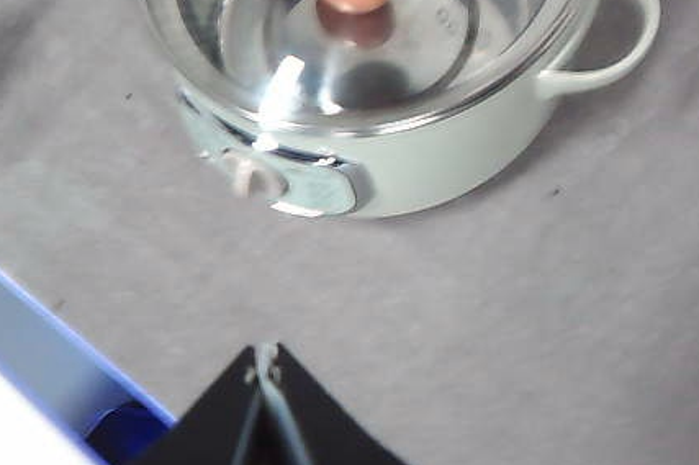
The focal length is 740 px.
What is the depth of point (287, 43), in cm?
49.6
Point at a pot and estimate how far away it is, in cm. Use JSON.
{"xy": [416, 176], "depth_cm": 39.1}
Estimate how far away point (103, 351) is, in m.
0.481
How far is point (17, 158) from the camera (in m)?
0.541
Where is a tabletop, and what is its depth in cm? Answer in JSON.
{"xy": [580, 323], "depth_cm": 43.3}
